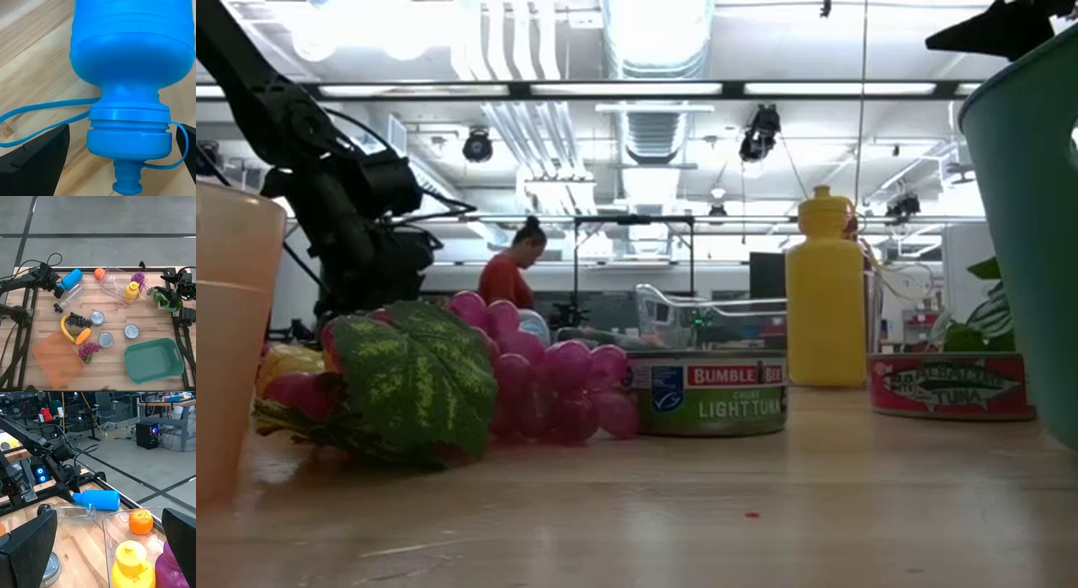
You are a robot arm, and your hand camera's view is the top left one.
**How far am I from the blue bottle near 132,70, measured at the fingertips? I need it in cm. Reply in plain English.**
The blue bottle near 132,70 sits 4 centimetres from the gripper's fingertips.

